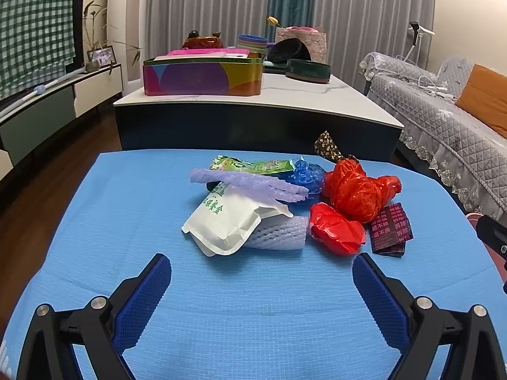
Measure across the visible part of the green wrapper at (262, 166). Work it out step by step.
Real size ~ 12.1 cm
Edges: (211, 163), (294, 168)
Size in pixels = sqrt((294 - 211)**2 + (168 - 163)**2) = 83 px
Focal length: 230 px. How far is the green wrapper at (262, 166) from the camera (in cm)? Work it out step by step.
Distance = focal length * real size / size in pixels = 230 * 12.1 / 83 = 33.5 cm
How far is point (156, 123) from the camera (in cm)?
39.8
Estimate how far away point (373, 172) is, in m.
0.404
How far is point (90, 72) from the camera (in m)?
1.075
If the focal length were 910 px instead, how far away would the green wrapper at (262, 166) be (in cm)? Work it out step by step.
Distance = focal length * real size / size in pixels = 910 * 12.1 / 83 = 132.7 cm
